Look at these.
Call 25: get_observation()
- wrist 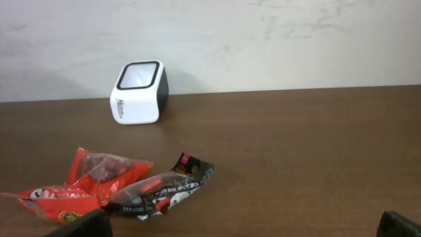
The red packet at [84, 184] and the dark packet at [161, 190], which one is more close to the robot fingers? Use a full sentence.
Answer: The jaws are nearer to one of the red packet at [84, 184] and the dark packet at [161, 190], namely the dark packet.
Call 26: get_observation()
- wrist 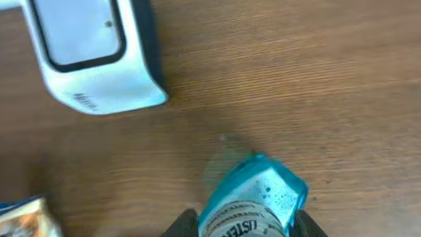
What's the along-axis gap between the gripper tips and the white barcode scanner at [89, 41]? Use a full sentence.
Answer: Measured along the approach axis, the fingertips are short of the white barcode scanner at [89, 41] by 15.7 cm.
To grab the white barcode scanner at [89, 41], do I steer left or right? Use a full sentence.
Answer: Relative to the gripper, the white barcode scanner at [89, 41] is on the left.
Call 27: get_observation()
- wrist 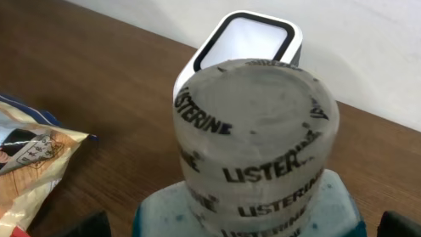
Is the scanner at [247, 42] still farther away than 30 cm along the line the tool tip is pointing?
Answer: No.
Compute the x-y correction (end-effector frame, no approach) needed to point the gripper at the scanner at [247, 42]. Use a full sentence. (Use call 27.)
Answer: Lining the jaws up with the scanner at [247, 42] requires a translation of 0.3 cm to the right and 3.1 cm up.
